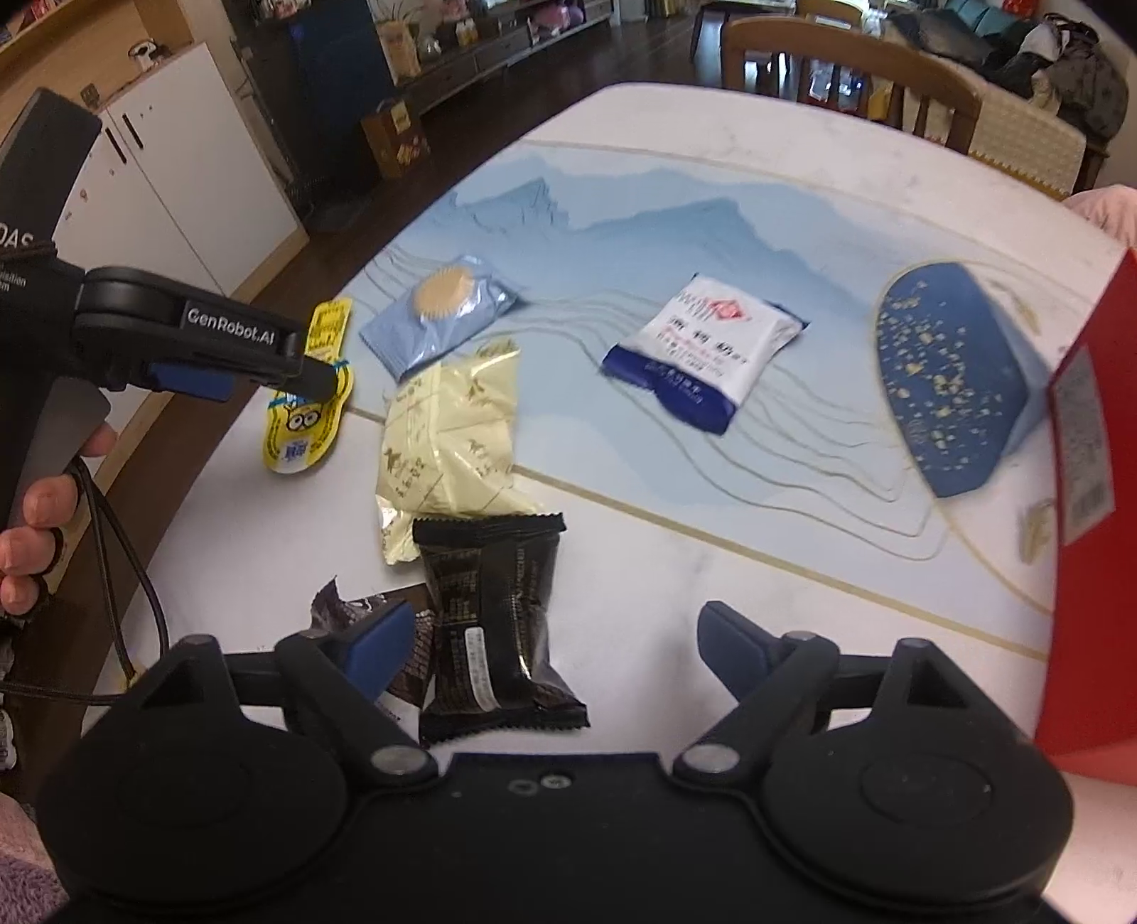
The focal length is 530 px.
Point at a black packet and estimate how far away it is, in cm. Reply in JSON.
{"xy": [487, 569], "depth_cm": 17.1}
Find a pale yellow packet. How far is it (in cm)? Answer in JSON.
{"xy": [448, 441], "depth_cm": 18.4}
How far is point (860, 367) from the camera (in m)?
0.224
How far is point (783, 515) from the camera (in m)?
0.196
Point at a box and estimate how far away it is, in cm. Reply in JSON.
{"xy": [396, 139], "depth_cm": 174.2}
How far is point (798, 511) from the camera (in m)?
0.195
